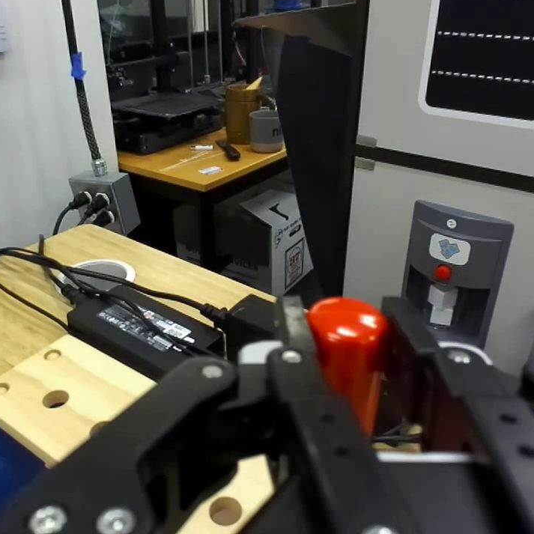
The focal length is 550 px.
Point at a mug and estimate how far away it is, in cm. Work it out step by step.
Location: (265, 120)
Edges: (265, 109), (267, 153)
Size in the image = √((267 - 265)² + (153 - 109)²) = 44 px
Physical size ≈ 10.3 cm
Depth = focal length · physical size / size in the image = 550 · 10.3 / 44 = 128.8 cm
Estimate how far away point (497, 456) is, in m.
0.088
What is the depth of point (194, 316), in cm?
57.5
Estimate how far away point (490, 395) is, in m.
0.106
